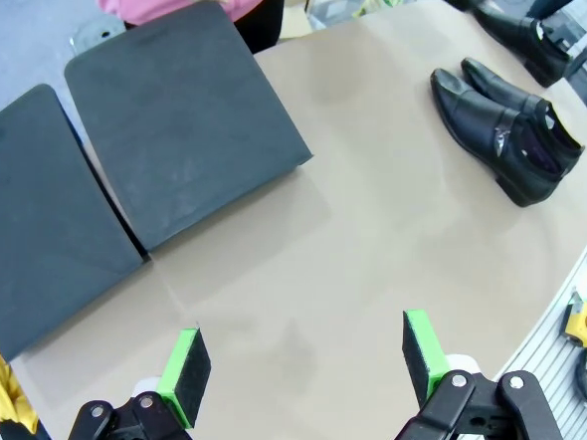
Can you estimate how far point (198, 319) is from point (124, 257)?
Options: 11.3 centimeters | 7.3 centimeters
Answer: 11.3 centimeters
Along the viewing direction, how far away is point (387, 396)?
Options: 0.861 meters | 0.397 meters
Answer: 0.397 meters
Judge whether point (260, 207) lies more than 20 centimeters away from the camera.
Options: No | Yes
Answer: Yes
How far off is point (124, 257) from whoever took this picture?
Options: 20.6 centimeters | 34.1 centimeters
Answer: 34.1 centimeters
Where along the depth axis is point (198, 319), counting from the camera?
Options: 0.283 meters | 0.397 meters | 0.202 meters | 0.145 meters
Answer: 0.397 meters
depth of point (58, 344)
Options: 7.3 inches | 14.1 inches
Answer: 14.1 inches
